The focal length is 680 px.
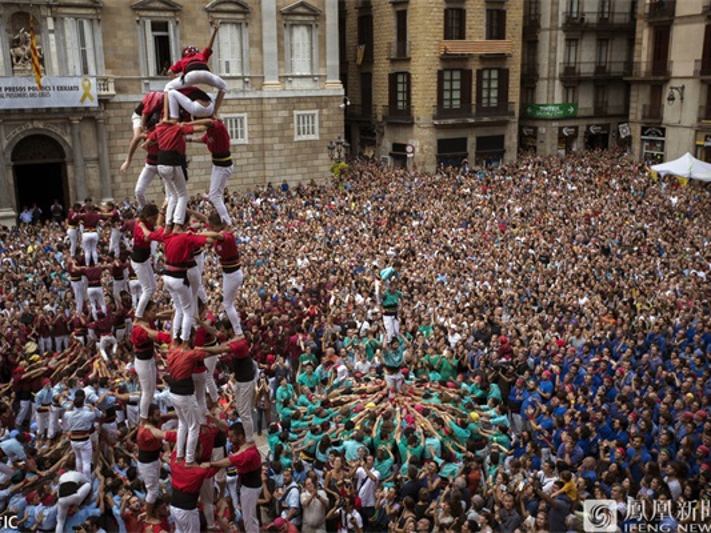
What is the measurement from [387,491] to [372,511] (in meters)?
0.52

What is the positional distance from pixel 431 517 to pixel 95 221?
10.6 meters

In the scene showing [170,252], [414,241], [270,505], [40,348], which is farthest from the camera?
[414,241]

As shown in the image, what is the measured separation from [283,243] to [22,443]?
13666mm

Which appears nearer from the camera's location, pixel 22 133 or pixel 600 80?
pixel 22 133

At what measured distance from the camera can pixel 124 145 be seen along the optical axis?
32609 mm

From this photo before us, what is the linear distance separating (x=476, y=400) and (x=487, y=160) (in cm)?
3108

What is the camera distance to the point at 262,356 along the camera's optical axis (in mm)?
16367

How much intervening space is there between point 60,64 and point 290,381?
21.5m

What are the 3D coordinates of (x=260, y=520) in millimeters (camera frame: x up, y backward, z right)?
(-4365, -11628, -1628)

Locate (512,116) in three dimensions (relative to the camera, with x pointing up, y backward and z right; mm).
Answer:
(9538, -43320, 9998)

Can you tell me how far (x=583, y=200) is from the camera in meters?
28.5

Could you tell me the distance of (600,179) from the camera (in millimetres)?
32474

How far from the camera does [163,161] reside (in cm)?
968

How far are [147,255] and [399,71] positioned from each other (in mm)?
32748

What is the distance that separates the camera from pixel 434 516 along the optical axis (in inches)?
408

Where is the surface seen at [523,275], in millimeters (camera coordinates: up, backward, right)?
(-265, -20866, 5141)

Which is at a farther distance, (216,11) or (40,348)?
(216,11)

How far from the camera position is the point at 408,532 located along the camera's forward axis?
31.2 ft

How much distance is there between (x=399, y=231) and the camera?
26756 millimetres

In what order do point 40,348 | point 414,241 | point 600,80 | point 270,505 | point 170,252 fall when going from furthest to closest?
1. point 600,80
2. point 414,241
3. point 40,348
4. point 270,505
5. point 170,252

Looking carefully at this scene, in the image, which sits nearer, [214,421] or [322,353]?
[214,421]

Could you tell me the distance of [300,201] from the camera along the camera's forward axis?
3088 centimetres
